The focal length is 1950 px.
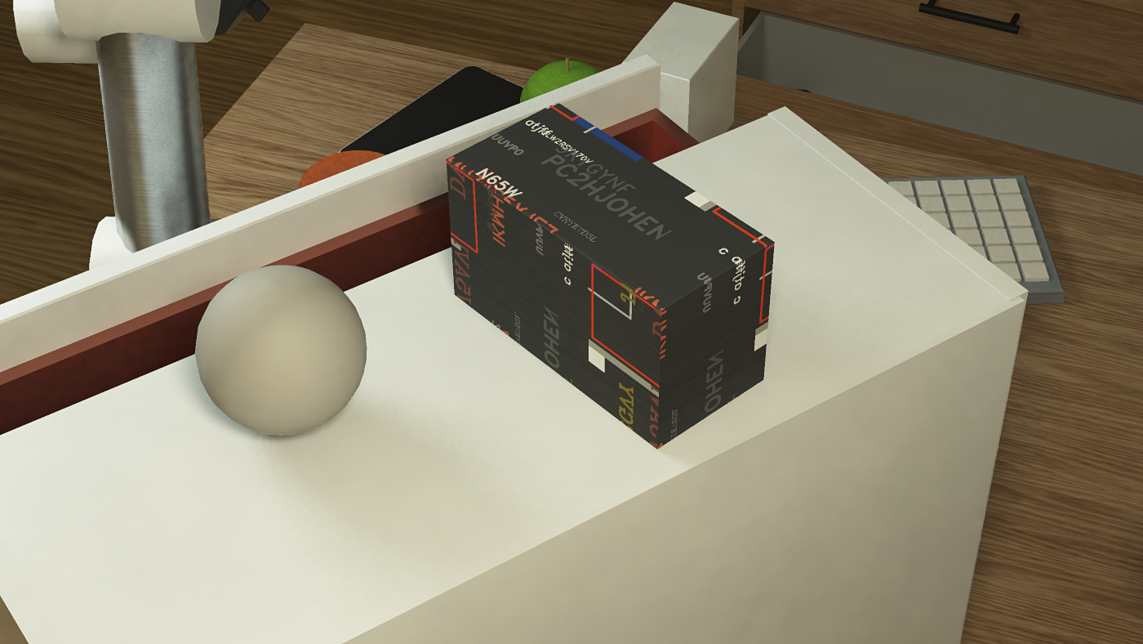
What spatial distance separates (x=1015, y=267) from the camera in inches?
52.23

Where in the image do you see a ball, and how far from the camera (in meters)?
(281, 350), 0.733 meters

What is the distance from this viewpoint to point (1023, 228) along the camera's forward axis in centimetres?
135.9

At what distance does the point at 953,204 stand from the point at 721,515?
2.107ft

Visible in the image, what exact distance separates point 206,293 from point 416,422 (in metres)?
0.171

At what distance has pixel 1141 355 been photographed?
4.213ft

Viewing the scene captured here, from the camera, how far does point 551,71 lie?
142.4cm

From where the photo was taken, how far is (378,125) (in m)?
1.472

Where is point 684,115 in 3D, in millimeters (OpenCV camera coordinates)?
(80, -146, 1384)

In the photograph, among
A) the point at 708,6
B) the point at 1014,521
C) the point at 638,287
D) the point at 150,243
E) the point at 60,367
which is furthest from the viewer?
the point at 708,6

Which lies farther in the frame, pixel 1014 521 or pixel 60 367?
pixel 1014 521

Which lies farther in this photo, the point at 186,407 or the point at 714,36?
the point at 714,36

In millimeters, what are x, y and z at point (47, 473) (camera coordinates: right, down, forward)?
(-205, 59, 763)

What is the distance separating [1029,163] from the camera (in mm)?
2301

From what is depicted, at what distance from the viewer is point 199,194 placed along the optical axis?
103.7 centimetres

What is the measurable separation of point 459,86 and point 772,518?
29.94 inches

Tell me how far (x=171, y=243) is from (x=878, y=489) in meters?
0.337

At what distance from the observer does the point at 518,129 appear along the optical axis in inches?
31.77
